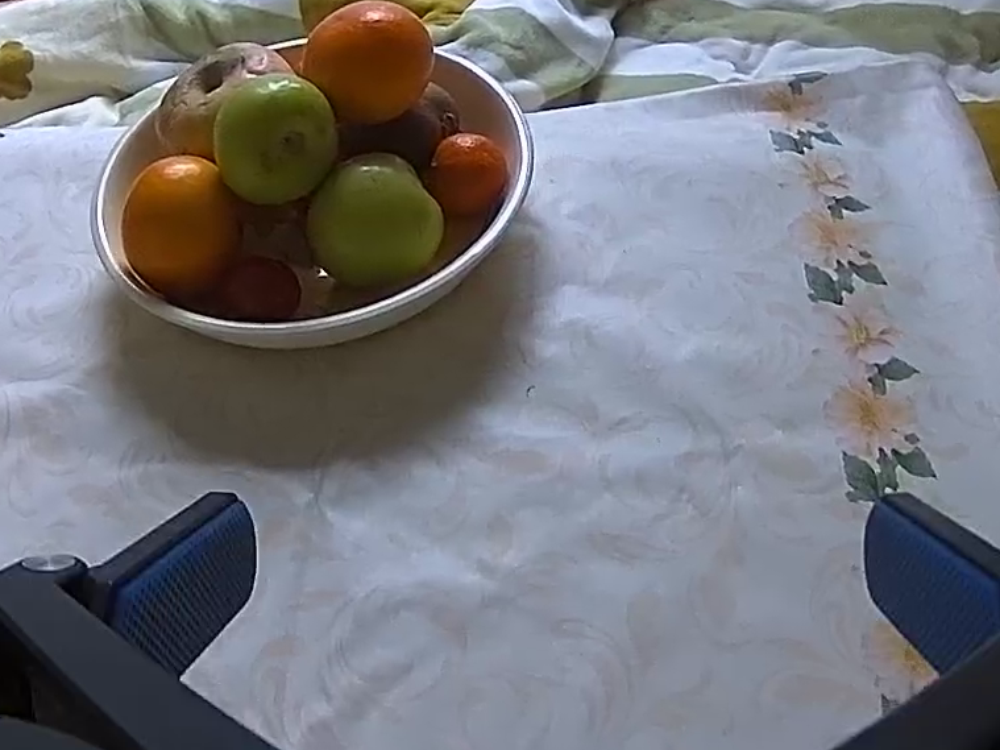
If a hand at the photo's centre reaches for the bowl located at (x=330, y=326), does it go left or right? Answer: left
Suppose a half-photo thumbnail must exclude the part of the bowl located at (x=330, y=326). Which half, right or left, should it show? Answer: right
